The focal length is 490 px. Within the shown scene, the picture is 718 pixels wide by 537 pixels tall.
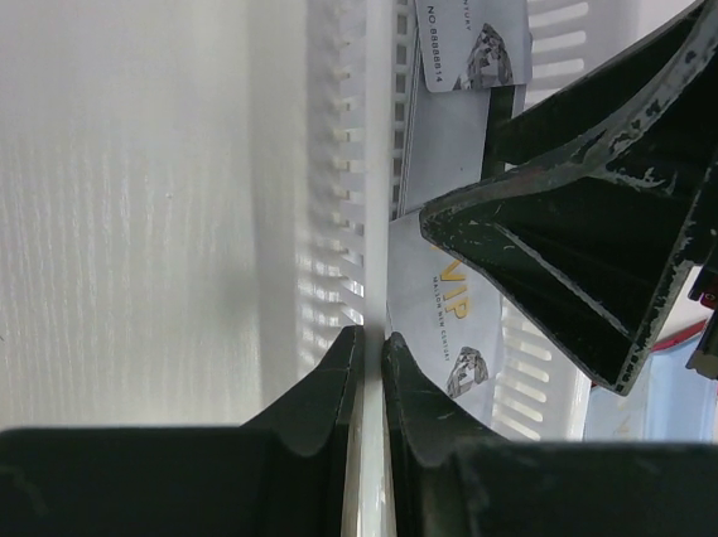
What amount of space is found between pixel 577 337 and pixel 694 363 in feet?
0.09

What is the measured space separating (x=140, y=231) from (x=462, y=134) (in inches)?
4.66

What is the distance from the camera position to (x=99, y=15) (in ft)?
0.43

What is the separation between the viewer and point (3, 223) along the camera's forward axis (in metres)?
0.13

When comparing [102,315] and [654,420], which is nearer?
[102,315]

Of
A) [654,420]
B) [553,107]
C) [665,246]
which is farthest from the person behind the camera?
[654,420]

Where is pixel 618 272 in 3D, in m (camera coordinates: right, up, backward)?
(0.063, -0.001, -0.118)

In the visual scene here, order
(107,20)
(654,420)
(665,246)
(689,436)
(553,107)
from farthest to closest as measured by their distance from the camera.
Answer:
(689,436)
(654,420)
(553,107)
(107,20)
(665,246)

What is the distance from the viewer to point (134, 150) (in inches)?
5.59

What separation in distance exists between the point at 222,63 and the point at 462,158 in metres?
0.09

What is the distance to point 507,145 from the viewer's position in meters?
0.18

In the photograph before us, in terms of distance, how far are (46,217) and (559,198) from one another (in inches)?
5.33

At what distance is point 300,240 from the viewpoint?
171 millimetres

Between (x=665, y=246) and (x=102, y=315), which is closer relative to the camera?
(x=665, y=246)

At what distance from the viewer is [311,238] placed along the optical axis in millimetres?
173

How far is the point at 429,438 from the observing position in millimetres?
72

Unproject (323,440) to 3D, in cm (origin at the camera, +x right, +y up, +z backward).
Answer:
(-0.5, -2.4, -6.8)

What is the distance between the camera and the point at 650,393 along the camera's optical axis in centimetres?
28.8

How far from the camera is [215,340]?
0.537 feet

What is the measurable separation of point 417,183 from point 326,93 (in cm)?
4.5

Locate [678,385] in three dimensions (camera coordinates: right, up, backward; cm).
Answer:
(20.1, -7.3, -30.2)

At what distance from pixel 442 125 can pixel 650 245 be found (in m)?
0.10

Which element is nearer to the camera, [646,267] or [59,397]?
[646,267]
